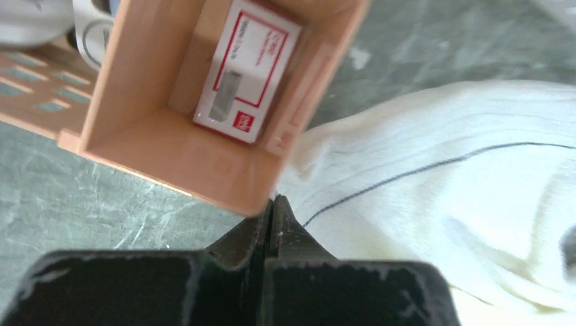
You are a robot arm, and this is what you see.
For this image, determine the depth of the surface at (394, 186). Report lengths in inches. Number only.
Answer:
8.4
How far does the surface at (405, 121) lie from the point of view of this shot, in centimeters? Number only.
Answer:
19.3
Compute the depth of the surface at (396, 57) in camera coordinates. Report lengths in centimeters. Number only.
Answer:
17.9
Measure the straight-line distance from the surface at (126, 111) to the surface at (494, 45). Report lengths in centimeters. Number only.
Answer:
21.0
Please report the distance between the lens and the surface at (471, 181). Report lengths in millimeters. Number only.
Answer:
214
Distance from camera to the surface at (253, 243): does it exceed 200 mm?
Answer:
No.
